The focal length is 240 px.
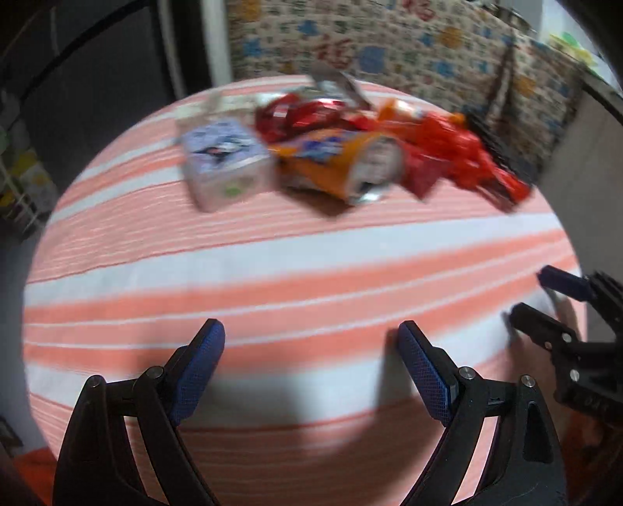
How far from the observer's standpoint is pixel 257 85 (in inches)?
13.17

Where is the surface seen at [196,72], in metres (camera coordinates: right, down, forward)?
(-0.313, -0.511, 0.454)

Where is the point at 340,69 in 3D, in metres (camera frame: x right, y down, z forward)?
(0.089, -0.567, 0.553)

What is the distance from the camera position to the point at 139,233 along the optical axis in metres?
0.16

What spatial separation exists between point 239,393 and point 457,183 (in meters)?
0.24

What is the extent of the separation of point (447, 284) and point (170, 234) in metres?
0.20

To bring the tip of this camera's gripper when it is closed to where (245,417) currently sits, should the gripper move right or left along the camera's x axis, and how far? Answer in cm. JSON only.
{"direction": "left", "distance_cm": 3.3}

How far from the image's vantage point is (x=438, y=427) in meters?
0.09

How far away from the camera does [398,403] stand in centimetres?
10.3

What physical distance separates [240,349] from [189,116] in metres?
0.22

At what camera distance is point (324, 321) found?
5.10 inches

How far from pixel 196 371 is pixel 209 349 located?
16mm

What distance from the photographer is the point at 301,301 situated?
0.444 feet

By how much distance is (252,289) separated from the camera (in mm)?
138

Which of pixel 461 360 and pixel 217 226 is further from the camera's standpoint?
pixel 217 226

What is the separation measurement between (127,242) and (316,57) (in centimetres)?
69.4

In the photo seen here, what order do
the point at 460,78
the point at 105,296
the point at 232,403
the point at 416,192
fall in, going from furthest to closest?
the point at 460,78 → the point at 416,192 → the point at 105,296 → the point at 232,403

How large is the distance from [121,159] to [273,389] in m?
0.33

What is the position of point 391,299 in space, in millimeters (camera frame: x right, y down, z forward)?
(48, 24, 137)

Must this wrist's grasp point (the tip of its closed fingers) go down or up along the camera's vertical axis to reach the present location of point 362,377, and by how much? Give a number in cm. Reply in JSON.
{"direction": "down", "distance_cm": 2.7}

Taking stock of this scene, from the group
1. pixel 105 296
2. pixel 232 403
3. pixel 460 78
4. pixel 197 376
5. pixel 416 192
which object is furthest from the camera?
pixel 460 78

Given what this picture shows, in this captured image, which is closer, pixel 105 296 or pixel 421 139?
pixel 105 296

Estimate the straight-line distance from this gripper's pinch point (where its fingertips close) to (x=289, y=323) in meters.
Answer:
0.01

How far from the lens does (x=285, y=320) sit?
129 mm

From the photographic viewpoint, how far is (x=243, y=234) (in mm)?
157

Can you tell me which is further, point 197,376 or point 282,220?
point 282,220

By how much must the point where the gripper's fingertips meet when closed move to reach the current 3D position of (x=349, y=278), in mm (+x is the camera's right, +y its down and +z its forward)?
(24, -23, 13)
